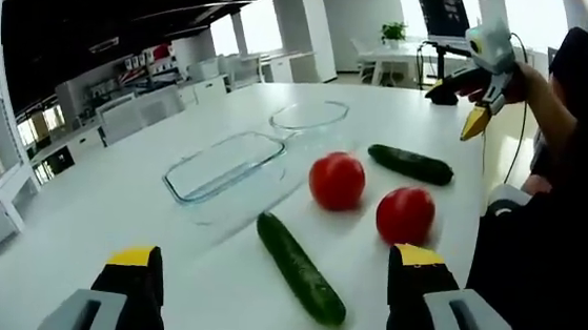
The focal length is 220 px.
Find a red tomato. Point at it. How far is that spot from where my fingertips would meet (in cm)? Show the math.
Where the fingertips would meet: pixel (270, 226), depth ≈ 12.4 cm
Red tomato: pixel (336, 176), depth ≈ 25.7 cm
Ahead = object depth - fingertip depth = 25.7 - 12.4 = 13.3 cm
Right of the fingertips ≈ 7.6 cm
Down from the fingertips ≈ -0.8 cm
Straight-line distance = √(ahead² + right² + down²) = √(13.3² + 7.6² + (-0.8)²) = 15.3 cm
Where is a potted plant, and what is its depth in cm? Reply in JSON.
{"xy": [391, 31], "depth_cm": 222.9}
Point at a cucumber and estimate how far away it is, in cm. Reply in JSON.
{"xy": [315, 293], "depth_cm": 15.3}
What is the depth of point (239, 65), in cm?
271.0
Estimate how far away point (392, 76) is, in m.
2.166
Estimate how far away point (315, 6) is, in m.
3.755
